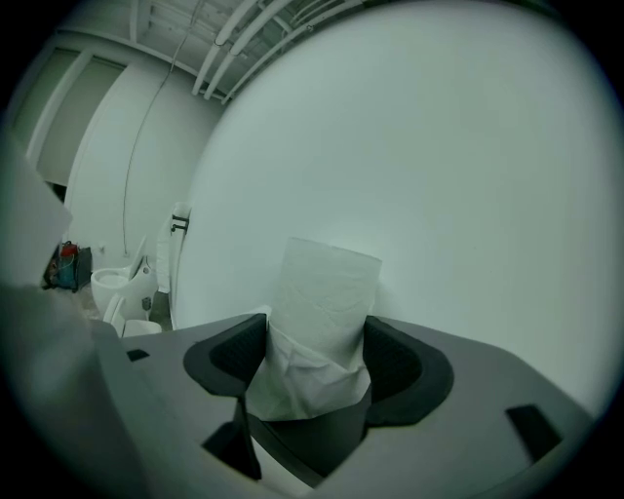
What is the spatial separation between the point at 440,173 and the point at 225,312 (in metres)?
0.424

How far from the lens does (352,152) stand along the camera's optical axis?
0.165m

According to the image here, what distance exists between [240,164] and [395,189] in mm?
425

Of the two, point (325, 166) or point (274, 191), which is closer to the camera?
point (325, 166)

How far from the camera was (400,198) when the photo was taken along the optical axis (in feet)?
0.419

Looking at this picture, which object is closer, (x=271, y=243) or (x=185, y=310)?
(x=271, y=243)

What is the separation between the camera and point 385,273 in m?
0.126

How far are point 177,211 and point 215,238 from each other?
2.463ft

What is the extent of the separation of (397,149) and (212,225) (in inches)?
20.20

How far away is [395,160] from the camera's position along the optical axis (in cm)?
13.3

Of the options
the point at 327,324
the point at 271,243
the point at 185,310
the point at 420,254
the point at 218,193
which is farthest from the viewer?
the point at 185,310

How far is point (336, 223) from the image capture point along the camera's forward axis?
0.538 feet

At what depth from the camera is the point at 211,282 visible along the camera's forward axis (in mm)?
362

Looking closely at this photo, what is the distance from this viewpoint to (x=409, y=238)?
0.389ft

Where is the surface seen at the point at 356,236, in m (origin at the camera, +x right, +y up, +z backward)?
(0.045, 0.011, -0.148)

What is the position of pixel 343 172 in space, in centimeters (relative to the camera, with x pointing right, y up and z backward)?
(3.8, 9.3, -16.9)

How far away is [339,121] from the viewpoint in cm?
18.6

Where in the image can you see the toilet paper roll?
(328, 293)
